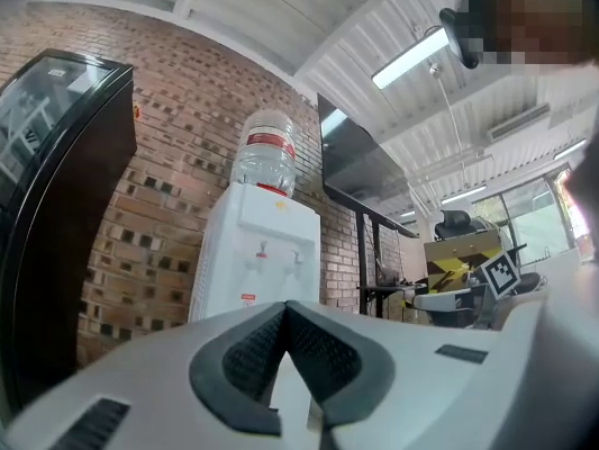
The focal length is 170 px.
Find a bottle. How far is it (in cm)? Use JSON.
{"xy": [265, 158], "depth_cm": 57.9}
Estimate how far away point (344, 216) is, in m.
1.46
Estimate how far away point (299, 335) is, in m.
0.09
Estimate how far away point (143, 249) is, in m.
0.54
